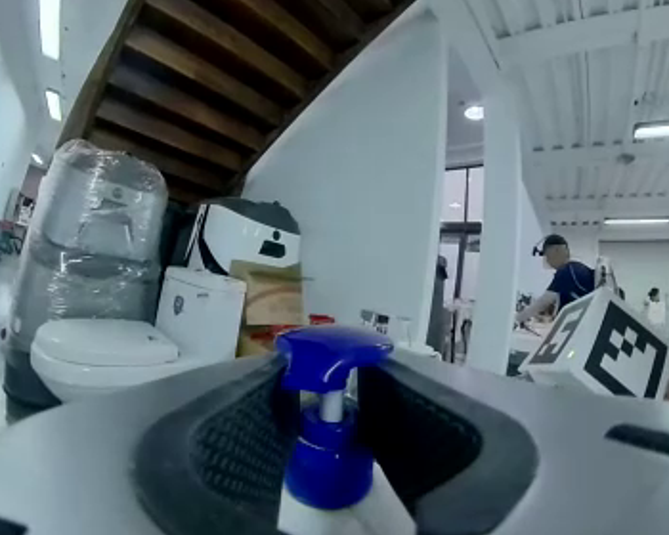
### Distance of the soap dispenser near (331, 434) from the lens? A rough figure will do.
about 0.1 m

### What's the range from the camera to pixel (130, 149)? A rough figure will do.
about 1.7 m

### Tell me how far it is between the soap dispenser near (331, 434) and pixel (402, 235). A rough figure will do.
about 1.3 m

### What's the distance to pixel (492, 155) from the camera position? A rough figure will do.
about 1.8 m

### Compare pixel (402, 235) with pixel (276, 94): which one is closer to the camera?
pixel (402, 235)

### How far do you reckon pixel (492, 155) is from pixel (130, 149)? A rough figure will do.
about 2.6 m

